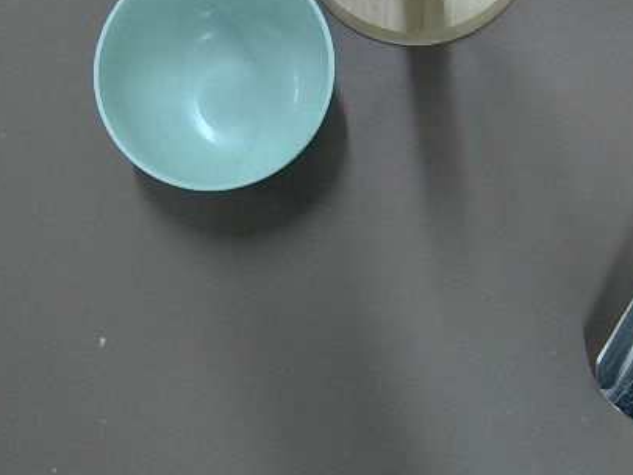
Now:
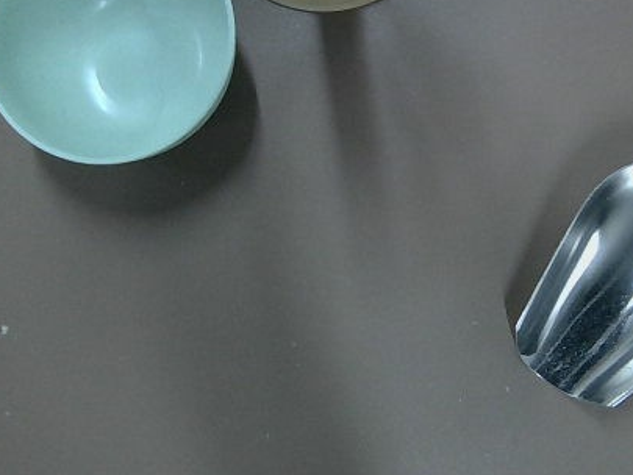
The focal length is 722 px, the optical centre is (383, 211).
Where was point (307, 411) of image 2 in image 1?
[386, 432]
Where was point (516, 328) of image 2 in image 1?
[596, 362]
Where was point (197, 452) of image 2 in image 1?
[280, 467]
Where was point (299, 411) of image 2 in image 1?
[379, 432]
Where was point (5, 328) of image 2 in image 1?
[103, 340]
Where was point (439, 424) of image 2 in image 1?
[516, 451]
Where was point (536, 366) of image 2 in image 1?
[614, 399]
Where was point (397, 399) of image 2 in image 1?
[475, 424]
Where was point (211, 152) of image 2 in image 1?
[302, 178]
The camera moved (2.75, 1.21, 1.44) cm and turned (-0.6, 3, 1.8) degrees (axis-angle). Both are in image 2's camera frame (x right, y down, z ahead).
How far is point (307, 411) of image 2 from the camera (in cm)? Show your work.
Same point in image 1: (386, 432)
Lens distortion: small
Corrected for the turn = (386, 432) rotated by (0.6, -3, -1.8) degrees = (355, 424)
Shift in x = 355 - 307 = 48 px
Pixels from centre = 355 - 383 = -28 px
Depth = (focal length * move right - pixels from centre * move ahead) / shift = (722 * 2.75 - (-28) * 1.44) / 48 = (1985.5 - (-40.32)) / 48 = 2025.82 / 48 = 42.2 cm
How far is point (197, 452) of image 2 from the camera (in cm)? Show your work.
Same point in image 1: (280, 467)
Lens distortion: small
Corrected for the turn = (280, 467) rotated by (0.6, -3, -1.8) degrees = (250, 464)
Shift in x = 250 - 197 = 53 px
Pixels from centre = 250 - 383 = -133 px
Depth = (focal length * move right - pixels from centre * move ahead) / shift = (722 * 2.75 - (-133) * 1.44) / 53 = (1985.5 - (-191.52)) / 53 = 2177.02 / 53 = 41.1 cm
